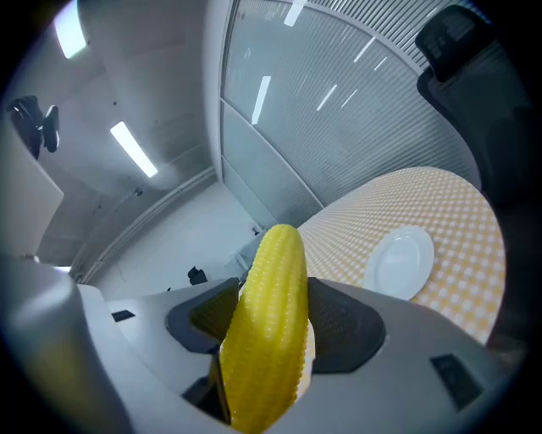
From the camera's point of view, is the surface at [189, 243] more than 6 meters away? No.
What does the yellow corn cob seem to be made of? Plastic, like a toy
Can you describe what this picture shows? A robot gripper holds a yellow corn cob near a table with a checkered cloth and a white plate, in a room with bright ceiling lights.
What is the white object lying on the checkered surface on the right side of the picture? A white plate
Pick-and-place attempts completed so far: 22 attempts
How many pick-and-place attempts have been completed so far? So far, 22 attempts have been completed.
